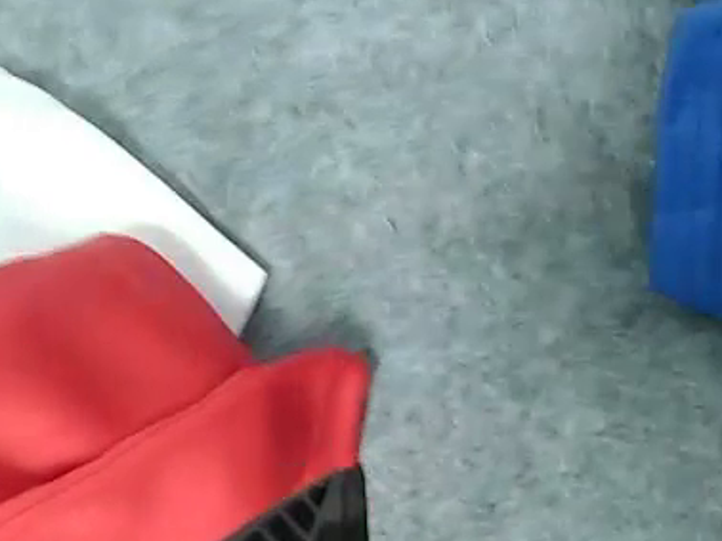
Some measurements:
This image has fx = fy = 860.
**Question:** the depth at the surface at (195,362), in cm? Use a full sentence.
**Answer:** The surface at (195,362) sits 22.2 cm from the camera.

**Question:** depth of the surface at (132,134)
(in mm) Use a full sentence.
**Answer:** From where the picture was taken, the surface at (132,134) is about 279 mm away.

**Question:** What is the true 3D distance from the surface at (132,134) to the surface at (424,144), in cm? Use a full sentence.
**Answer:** A straight line from the surface at (132,134) to the surface at (424,144) would be 9.1 cm long.

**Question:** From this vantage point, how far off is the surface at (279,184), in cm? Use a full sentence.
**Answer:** The surface at (279,184) is at a depth of 26.9 cm.

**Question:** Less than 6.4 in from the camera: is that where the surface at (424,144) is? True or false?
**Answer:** false

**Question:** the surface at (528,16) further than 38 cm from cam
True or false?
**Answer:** false

